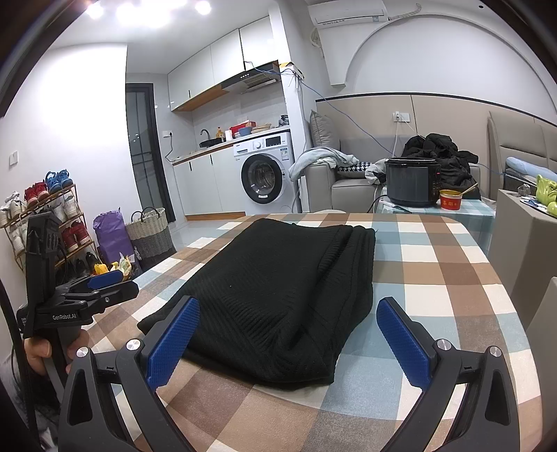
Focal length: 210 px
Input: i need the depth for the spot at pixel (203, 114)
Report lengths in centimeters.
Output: 252
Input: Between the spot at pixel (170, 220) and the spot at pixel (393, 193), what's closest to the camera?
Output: spot at pixel (393, 193)
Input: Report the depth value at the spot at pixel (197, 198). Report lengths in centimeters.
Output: 252
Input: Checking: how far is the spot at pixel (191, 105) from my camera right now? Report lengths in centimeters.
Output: 229
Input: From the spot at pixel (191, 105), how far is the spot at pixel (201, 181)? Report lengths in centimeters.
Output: 118
